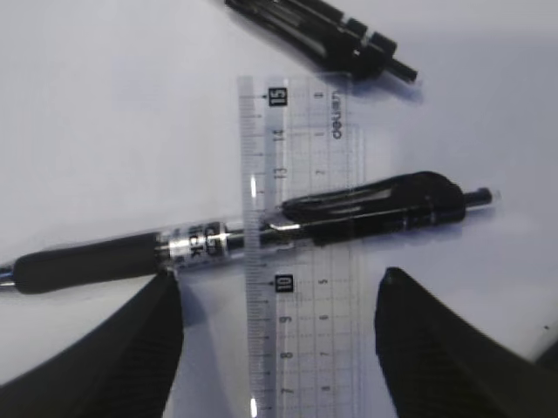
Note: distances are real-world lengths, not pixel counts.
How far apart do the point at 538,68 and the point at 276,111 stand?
8.0 centimetres

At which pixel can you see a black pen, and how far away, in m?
(262, 230), 0.122 m

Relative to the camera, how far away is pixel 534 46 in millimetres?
131

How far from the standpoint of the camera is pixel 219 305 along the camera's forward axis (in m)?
0.126

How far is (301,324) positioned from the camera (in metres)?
0.126

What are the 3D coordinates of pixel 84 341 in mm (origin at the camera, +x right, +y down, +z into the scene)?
(-38, 29, 83)

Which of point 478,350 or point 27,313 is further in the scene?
point 27,313

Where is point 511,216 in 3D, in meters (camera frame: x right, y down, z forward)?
(0.069, 0.007, 0.128)

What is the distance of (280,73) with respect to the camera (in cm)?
12.9

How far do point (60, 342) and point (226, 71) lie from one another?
9.3 centimetres

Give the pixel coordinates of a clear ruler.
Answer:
(301,262)

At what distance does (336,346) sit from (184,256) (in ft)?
0.169

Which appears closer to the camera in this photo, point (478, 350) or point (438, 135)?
point (478, 350)

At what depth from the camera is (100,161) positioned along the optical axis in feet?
0.419

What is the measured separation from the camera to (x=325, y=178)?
127 millimetres

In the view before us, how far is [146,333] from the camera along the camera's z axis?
91 millimetres

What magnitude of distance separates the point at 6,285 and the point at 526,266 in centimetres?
14.9

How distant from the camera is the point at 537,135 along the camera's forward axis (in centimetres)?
13.0
